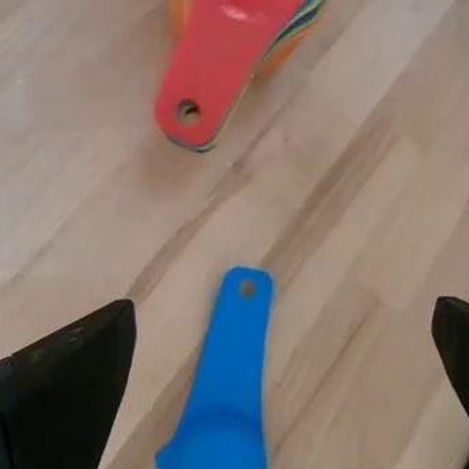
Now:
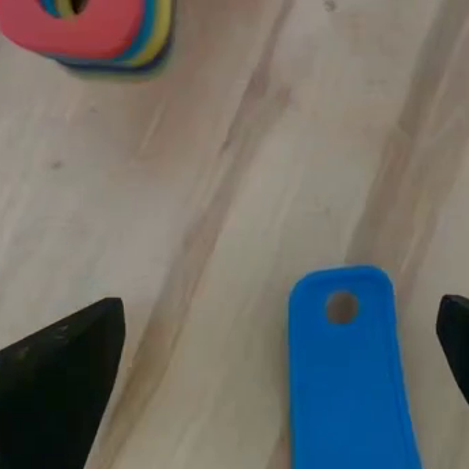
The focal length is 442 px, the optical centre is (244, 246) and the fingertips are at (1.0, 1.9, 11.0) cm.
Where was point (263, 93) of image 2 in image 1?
[239, 171]
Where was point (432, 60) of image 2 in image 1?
[326, 183]
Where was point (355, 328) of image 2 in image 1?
[251, 301]
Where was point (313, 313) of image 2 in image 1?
[234, 287]
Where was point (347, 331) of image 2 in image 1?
[247, 301]
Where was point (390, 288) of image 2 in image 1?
[273, 288]
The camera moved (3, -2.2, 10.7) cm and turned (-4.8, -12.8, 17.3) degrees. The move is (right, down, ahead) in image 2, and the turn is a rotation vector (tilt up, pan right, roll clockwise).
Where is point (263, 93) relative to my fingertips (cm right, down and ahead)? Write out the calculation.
In image 1: (239, 171)
Lens distortion: small
Without the rotation = (239, 171) rotated by (4.8, 12.8, -17.3) degrees = (310, 121)
Parallax in x = 310 − 263 = 47 px
Pixels from centre = 310 − 244 = 66 px
Depth = (focal length × move right − pixels from centre × move ahead) ÷ parallax = (442 × 3 − 66 × 10.7) ÷ 47 = (1326 − 706.2) ÷ 47 = 619.8 ÷ 47 = 13.2 cm
Right of the camera = (x − centre x) × depth ÷ focal length = (263 − 244) × 13.2 ÷ 442 = 0.6 cm
Down from the camera = (y − centre y) × depth ÷ focal length = (93 − 246) × 13.2 ÷ 442 = -4.6 cm
From the fingertips = (right, down, depth) − fingertips = (0.6, -4.6, 13.2) − (1.0, 1.9, 11.0) = (-0.4, -6.5, 2.2) cm
Would the fingertips close on that exact spot? no
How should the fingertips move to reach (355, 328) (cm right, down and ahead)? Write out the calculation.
In image 1: (251, 301)
Lens distortion: small
Without the rotation = (251, 301) rotated by (4.8, 12.8, -17.3) degrees = (361, 245)
Parallax in y = 245 − 328 = -83 px
Pixels from centre = 245 − 246 = -1 px
Depth = (focal length × move down − pixels from centre × move ahead) ÷ parallax = (442 × (-2.2) − (-1) × 10.7) ÷ (-83) = (-972.4 − (-10.7)) ÷ (-83) = -961.7 ÷ (-83) = 11.6 cm
Right of the camera = (x − centre x) × depth ÷ focal length = (355 − 244) × 11.6 ÷ 442 = 2.9 cm
Down from the camera = (y − centre y) × depth ÷ focal length = (328 − 246) × 11.6 ÷ 442 = 2.2 cm
From the fingertips = (right, down, depth) − fingertips = (2.9, 2.2, 11.6) − (1.0, 1.9, 11.0) = (1.9, 0.3, 0.6) cm
Would the fingertips close on that exact spot? maybe
